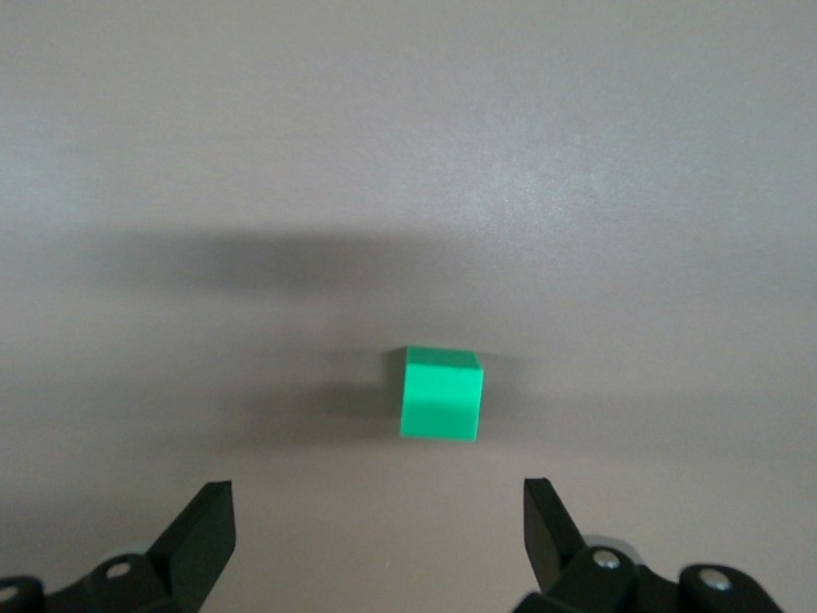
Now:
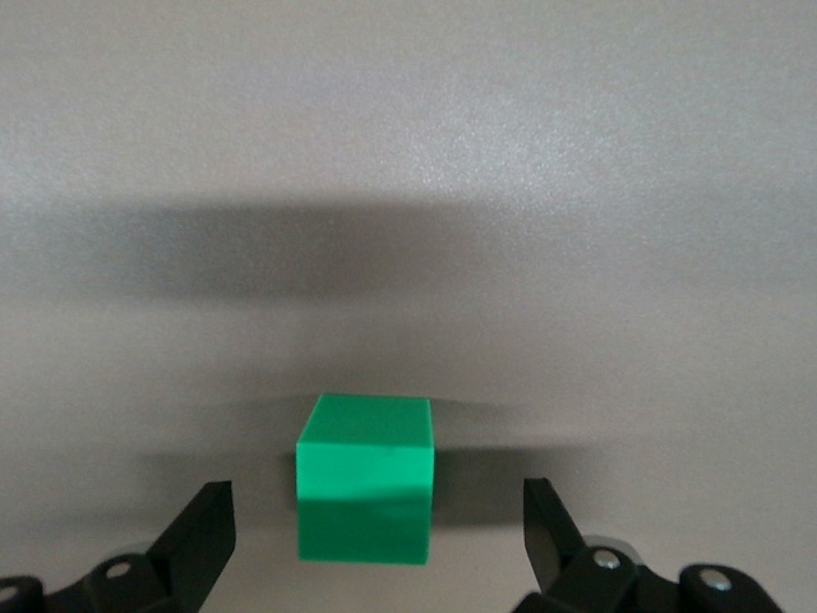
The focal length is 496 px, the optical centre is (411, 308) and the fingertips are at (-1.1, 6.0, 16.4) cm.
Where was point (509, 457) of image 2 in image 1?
[528, 391]
